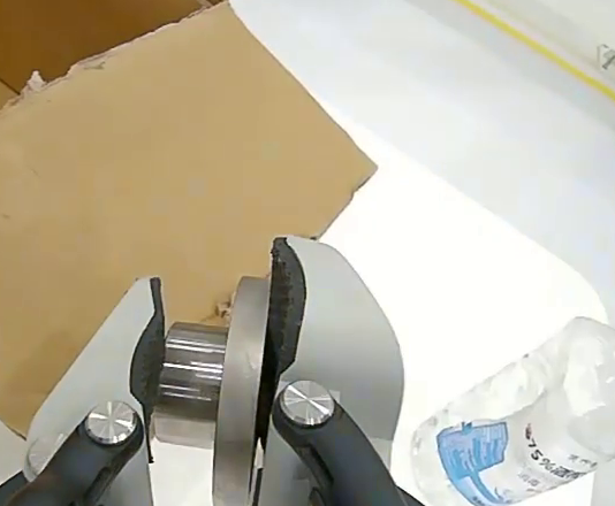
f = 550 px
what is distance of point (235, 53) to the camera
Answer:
Approx. 291 millimeters.
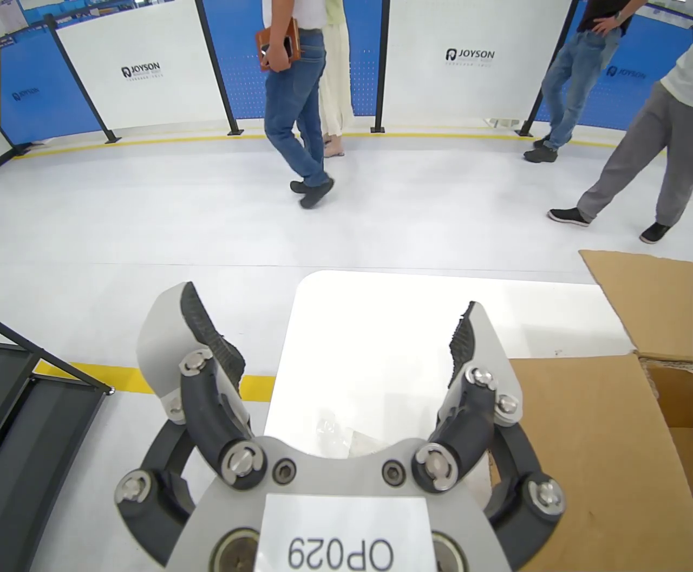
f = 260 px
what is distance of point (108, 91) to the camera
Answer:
Approx. 2283 millimeters.
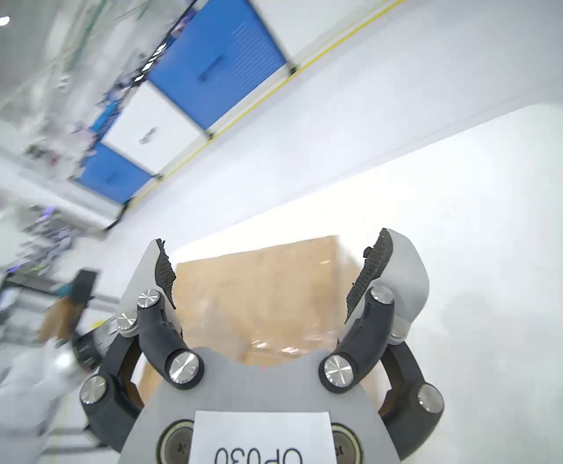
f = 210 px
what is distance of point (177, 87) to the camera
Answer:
Approx. 2636 millimeters.
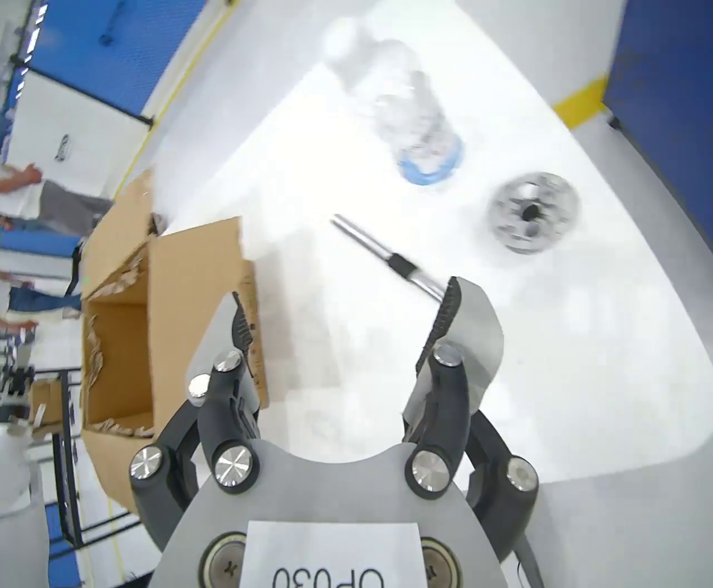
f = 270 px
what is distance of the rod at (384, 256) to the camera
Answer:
Approx. 317 millimeters.
